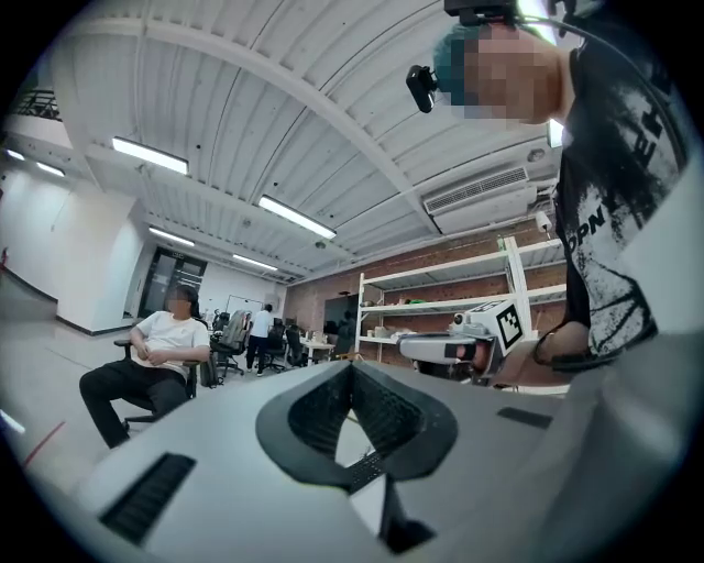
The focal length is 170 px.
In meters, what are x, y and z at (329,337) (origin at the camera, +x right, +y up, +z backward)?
(-0.475, -1.290, -3.638)

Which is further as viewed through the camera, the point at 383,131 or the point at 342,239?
the point at 342,239

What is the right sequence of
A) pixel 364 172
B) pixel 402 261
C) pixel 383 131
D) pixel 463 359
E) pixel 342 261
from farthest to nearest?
1. pixel 342 261
2. pixel 402 261
3. pixel 364 172
4. pixel 383 131
5. pixel 463 359

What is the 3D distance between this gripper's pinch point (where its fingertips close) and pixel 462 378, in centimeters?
19.1

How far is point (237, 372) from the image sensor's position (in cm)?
261.5

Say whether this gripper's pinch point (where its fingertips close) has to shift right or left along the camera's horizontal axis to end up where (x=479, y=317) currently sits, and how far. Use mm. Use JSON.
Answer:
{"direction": "right", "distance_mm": 189}

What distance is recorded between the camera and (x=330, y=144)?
4.881ft

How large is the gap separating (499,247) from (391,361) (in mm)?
2191

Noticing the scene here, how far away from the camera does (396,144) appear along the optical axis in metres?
1.42

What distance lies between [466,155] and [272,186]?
2508 mm

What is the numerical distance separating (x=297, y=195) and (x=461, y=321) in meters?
2.59

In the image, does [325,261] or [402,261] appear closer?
[402,261]

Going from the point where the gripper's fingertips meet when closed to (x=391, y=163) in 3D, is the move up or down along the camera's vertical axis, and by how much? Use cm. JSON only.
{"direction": "up", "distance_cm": 135.2}

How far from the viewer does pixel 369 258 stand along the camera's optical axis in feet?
11.41

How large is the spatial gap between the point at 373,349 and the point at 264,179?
3.17 meters

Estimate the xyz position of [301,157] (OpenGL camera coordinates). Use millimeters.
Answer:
(-566, 1438, -1647)

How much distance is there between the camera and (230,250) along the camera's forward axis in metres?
3.78

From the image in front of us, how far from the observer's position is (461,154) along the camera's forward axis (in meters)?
1.35

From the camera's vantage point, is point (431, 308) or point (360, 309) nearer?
point (431, 308)

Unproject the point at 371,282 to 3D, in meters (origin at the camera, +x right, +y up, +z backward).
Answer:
(0.322, -0.027, -2.548)

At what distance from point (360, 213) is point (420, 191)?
98.8 cm

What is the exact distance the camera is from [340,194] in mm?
2202

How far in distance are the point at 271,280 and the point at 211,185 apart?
3893mm

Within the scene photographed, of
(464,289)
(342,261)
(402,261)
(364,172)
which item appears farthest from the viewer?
(342,261)

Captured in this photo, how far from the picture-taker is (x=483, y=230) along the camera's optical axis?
192.5cm

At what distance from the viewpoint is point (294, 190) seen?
7.100ft

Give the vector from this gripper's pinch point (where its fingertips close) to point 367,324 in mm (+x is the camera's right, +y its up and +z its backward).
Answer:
(317, -778, -2904)
